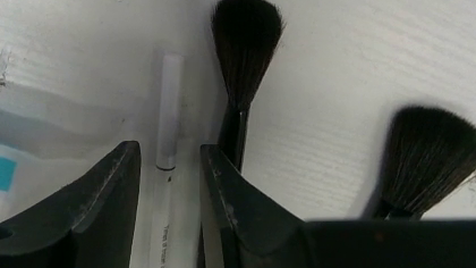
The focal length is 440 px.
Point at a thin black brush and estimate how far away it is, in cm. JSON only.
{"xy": [433, 150], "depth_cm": 15.7}
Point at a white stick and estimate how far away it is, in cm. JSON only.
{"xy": [169, 119], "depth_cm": 15.0}
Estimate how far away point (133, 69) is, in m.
0.142
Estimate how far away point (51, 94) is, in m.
0.141
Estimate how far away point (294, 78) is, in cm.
15.1
